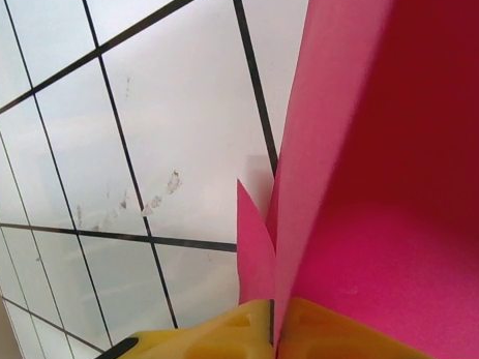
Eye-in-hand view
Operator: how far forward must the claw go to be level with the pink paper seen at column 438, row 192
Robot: 0.9in more.
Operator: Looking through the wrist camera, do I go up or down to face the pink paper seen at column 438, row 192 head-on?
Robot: Should be up.
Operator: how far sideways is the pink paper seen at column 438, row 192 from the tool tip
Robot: About 1.6in to the right.
